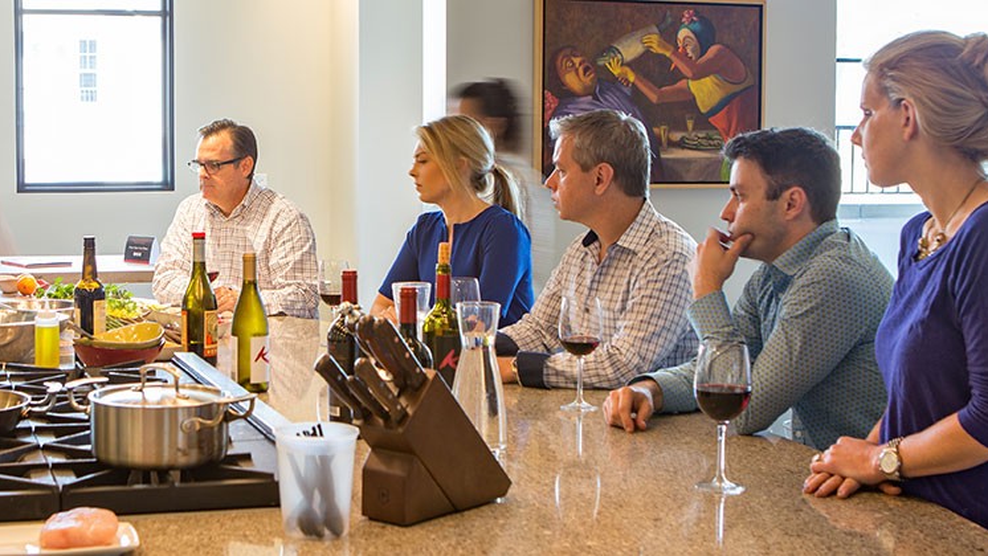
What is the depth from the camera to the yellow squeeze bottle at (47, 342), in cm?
268.2
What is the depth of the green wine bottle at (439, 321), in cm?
224.8
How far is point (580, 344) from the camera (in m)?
2.184
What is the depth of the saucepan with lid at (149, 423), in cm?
162.5
